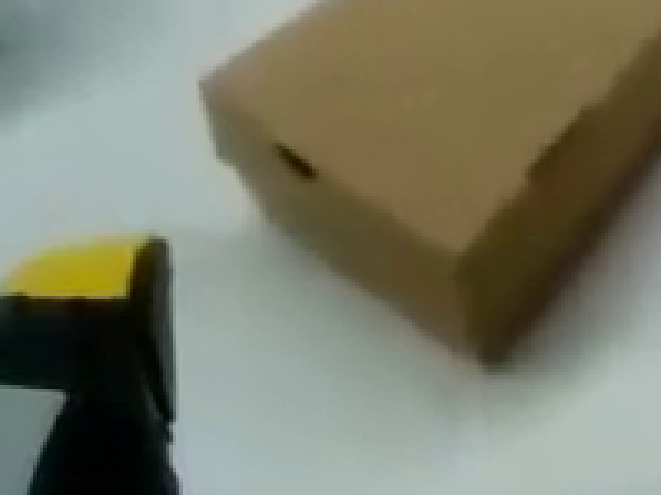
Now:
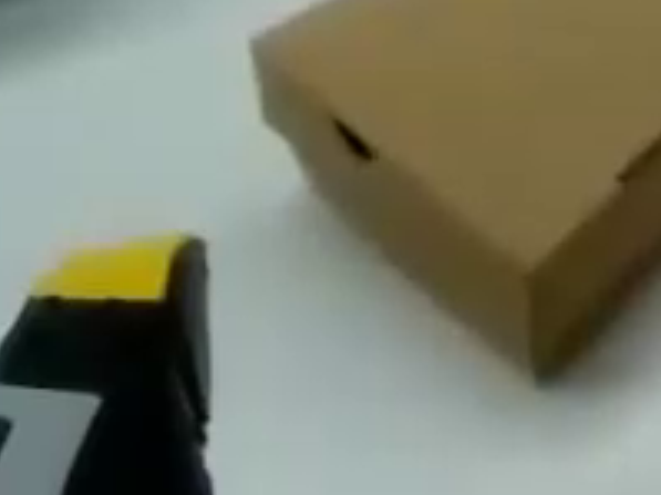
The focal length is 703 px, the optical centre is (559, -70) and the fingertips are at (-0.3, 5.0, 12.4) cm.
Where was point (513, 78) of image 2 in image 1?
[432, 96]
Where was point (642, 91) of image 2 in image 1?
[545, 98]
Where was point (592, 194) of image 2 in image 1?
[505, 192]
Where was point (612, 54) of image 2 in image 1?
[517, 68]
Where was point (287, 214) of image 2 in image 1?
[241, 239]
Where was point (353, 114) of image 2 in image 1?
[294, 139]
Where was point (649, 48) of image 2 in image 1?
[549, 60]
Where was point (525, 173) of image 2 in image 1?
[449, 178]
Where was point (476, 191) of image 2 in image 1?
[405, 196]
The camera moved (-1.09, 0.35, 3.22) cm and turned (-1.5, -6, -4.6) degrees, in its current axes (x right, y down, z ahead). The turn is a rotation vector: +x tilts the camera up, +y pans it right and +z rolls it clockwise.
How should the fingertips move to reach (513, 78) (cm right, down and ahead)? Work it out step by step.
Match in image 1: (432, 96)
Lens distortion: too large to triangulate
Estimated depth ≈ 23.9 cm
Right of the camera = (x - centre x) · depth / focal length = (513 - 559) · 23.9 / 703 = -1.6 cm
Down from the camera = (y - centre y) · depth / focal length = (78 - (-70)) · 23.9 / 703 = 5.0 cm
Offset = (right, down, depth) - fingertips = (-1.6, 5.0, 23.9) - (-0.3, 5.0, 12.4) = (-1.3, 0.0, 11.5) cm
Between the fingers? no
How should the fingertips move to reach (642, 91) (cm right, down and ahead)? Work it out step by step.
Match in image 1: (545, 98)
Lens distortion: too large to triangulate
Estimated depth ≈ 23.2 cm
Right of the camera = (x - centre x) · depth / focal length = (642 - 559) · 23.2 / 703 = 2.7 cm
Down from the camera = (y - centre y) · depth / focal length = (91 - (-70)) · 23.2 / 703 = 5.3 cm
Offset = (right, down, depth) - fingertips = (2.7, 5.3, 23.2) - (-0.3, 5.0, 12.4) = (3.0, 0.3, 10.8) cm
Between the fingers? no
